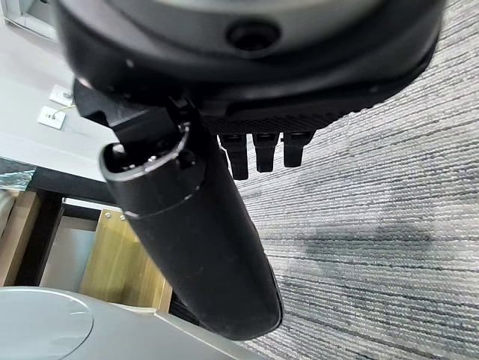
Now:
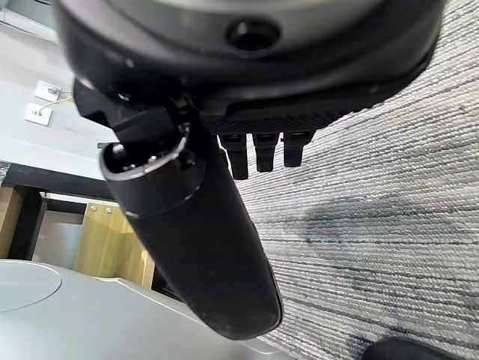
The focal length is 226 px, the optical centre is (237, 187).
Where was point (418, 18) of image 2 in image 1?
on the gripper
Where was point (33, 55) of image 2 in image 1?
[50, 59]
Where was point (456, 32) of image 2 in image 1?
out of view
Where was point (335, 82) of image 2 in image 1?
on the gripper
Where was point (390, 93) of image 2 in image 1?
on the gripper
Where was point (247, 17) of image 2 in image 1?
on the gripper
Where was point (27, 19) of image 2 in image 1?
[46, 25]
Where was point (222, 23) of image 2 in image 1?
on the gripper
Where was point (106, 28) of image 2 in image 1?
on the gripper
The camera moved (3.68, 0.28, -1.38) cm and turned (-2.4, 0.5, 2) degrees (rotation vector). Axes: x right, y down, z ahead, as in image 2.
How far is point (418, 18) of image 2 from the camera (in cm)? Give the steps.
Same point in image 1: it moves with the camera, so can't triangulate
Estimated depth ≈ 4.0 cm
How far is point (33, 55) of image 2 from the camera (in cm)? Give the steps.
Same point in image 1: (50, 59)
Lens distortion: small
With the camera's turn undone = (50, 59) rotated by (2.4, -0.5, -2) degrees = (37, 52)
Parallax in x = 37 − 33 = 4 px, too small to triangulate
Estimated depth ≈ 91.0 cm
